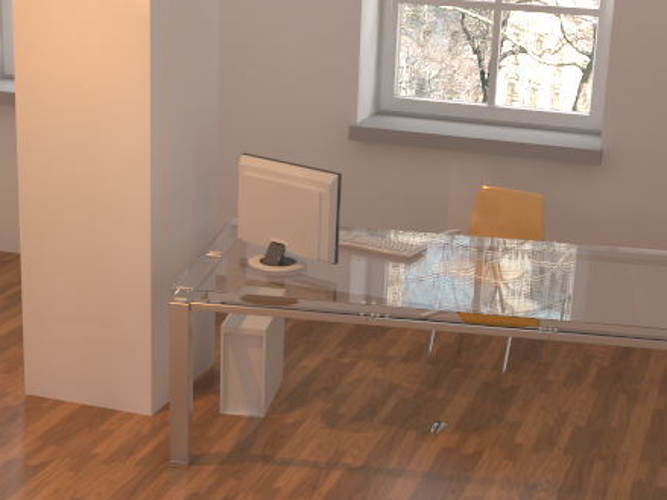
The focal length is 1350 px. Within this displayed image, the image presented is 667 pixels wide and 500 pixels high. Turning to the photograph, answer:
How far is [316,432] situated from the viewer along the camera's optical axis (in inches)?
228

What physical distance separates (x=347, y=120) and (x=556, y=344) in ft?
5.37

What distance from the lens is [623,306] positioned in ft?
17.1

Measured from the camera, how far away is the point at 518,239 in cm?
663

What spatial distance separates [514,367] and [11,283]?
291cm

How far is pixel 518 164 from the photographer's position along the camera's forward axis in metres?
7.06

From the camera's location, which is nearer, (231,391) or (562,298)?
(562,298)

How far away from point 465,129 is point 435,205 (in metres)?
0.44

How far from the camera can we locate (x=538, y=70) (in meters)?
9.01

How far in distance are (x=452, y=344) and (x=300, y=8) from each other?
6.44 ft

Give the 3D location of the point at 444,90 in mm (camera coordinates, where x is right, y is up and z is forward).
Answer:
(758, 1090, 9249)

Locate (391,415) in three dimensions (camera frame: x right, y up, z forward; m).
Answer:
(0.26, -0.74, 6.00)

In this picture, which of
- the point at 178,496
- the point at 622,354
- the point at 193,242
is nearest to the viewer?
the point at 178,496

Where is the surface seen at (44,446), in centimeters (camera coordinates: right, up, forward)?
(-120, -81, 555)

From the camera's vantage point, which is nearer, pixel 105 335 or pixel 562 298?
pixel 562 298

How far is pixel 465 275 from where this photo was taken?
553 centimetres

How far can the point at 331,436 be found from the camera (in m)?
5.75

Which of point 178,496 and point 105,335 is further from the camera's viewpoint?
point 105,335

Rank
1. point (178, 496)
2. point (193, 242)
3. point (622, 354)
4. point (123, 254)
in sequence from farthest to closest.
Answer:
1. point (622, 354)
2. point (193, 242)
3. point (123, 254)
4. point (178, 496)

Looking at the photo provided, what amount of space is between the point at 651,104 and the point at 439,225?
1.28 meters

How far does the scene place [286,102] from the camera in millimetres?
7382

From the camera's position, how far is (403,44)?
9257mm

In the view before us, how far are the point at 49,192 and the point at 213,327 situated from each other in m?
1.13
